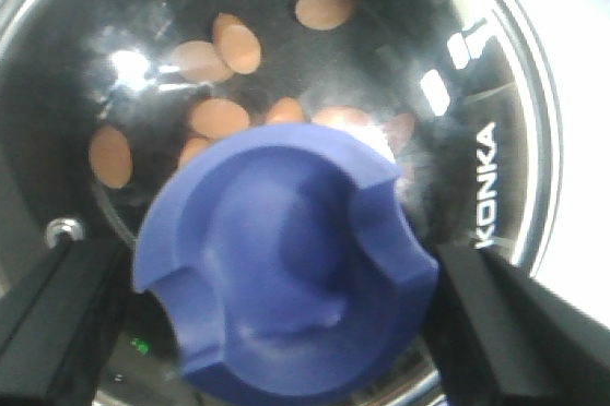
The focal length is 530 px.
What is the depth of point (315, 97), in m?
0.234
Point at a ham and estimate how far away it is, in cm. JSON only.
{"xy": [241, 48], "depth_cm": 22.6}
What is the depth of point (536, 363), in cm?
7.6
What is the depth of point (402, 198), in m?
0.234
